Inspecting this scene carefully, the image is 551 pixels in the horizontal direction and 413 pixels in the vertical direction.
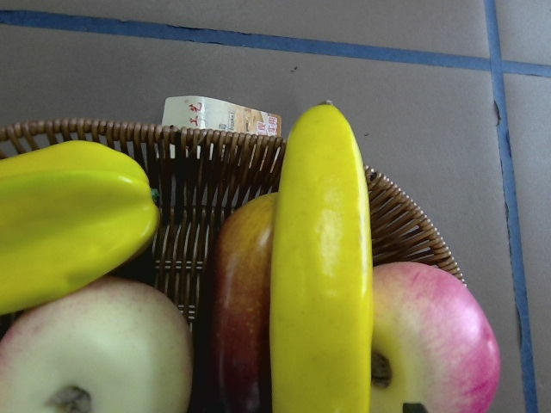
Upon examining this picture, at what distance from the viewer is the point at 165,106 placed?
239mm

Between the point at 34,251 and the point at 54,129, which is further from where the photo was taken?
the point at 54,129

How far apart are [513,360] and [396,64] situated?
0.217 meters

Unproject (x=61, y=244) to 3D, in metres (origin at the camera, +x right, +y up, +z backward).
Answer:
(-0.082, -0.015, -0.152)

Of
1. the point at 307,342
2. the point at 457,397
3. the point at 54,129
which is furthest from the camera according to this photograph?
the point at 54,129

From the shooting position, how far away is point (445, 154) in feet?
0.914

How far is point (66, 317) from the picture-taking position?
0.147 m

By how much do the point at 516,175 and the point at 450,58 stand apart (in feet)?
0.321

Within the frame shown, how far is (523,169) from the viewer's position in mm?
292

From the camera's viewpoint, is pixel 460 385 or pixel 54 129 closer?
pixel 460 385

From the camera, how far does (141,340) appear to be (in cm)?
15.0

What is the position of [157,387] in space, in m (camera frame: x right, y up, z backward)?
(-0.044, -0.068, -0.148)

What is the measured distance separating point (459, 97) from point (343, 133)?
16.4 cm

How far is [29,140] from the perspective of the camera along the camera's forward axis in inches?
7.14

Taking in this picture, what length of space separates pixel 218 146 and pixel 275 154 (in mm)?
31

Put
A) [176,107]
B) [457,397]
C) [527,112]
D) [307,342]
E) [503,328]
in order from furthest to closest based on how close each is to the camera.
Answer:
[527,112], [503,328], [176,107], [457,397], [307,342]

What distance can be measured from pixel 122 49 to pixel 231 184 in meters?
0.109

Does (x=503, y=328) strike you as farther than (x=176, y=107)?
Yes

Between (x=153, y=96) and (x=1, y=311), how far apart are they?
14.2 centimetres

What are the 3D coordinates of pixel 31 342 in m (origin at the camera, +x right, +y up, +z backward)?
(-0.088, -0.049, -0.142)

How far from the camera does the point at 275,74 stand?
258 millimetres

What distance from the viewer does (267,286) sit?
0.169 m

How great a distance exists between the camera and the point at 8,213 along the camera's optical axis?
0.145m
